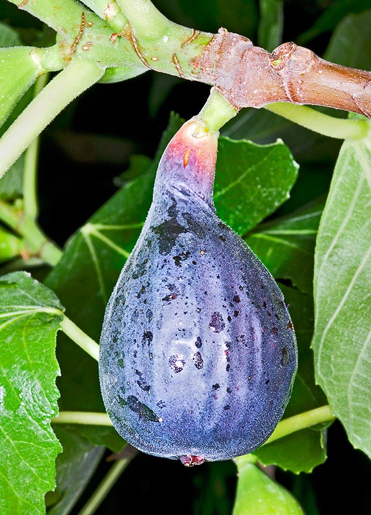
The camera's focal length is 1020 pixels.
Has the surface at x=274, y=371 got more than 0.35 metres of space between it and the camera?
no
